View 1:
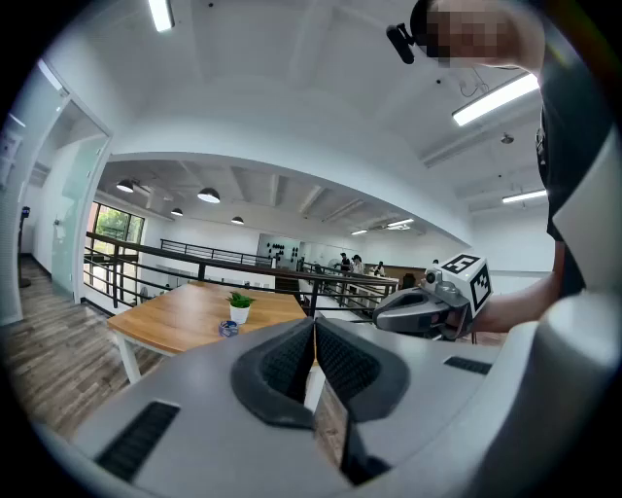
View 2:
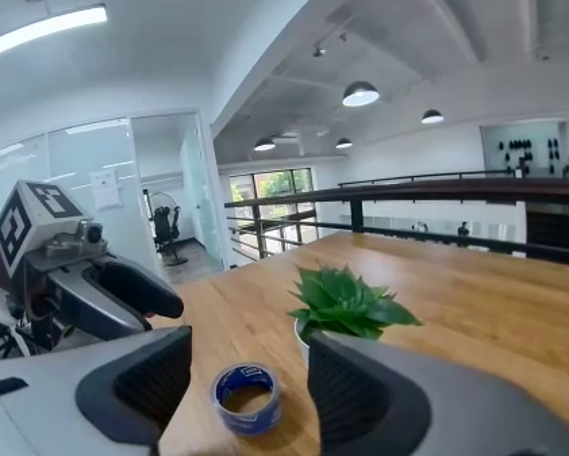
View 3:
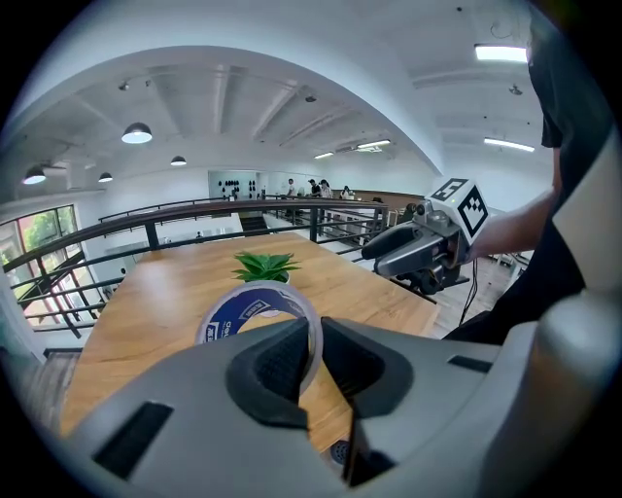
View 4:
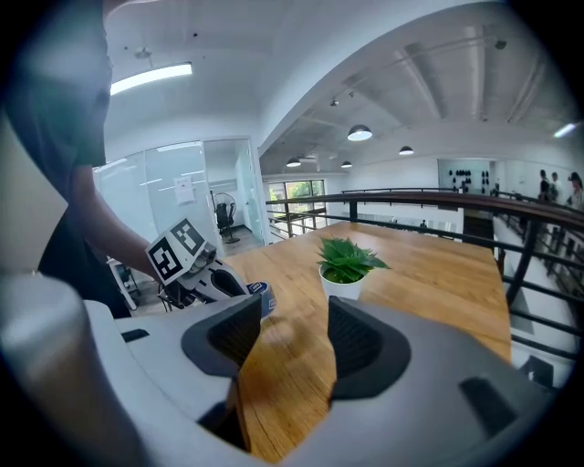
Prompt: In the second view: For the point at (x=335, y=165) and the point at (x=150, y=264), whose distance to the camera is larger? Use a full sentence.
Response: When the point at (x=335, y=165) and the point at (x=150, y=264) are compared by camera distance, the farther is the point at (x=335, y=165).

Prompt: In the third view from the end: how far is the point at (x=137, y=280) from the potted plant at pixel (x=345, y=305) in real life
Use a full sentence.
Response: The potted plant at pixel (x=345, y=305) and the point at (x=137, y=280) are 0.25 m apart.

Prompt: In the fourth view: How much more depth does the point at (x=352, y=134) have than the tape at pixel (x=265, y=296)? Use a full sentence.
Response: Taking the tape at pixel (x=265, y=296) as the reference, the point at (x=352, y=134) is farther away by 2.07 m.

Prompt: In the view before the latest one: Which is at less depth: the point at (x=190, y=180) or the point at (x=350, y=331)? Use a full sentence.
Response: Between the point at (x=350, y=331) and the point at (x=190, y=180), the nearer to the camera turns out to be the point at (x=350, y=331).

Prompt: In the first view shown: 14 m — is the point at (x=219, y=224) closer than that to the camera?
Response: yes

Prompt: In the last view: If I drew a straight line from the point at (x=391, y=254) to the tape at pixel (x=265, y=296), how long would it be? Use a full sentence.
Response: The direct distance between the point at (x=391, y=254) and the tape at pixel (x=265, y=296) works out to 0.53 m.

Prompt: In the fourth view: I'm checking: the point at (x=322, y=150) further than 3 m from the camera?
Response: yes

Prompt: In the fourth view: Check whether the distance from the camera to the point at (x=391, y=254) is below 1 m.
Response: yes

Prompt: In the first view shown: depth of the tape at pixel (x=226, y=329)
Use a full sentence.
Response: From where the picture was taken, the tape at pixel (x=226, y=329) is about 0.53 m away.

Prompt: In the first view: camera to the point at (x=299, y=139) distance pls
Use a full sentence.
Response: The point at (x=299, y=139) appears at a camera distance of 1.66 m.

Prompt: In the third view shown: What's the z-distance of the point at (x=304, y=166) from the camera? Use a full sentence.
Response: As far as I can tell, the point at (x=304, y=166) is 5.98 m from the camera.

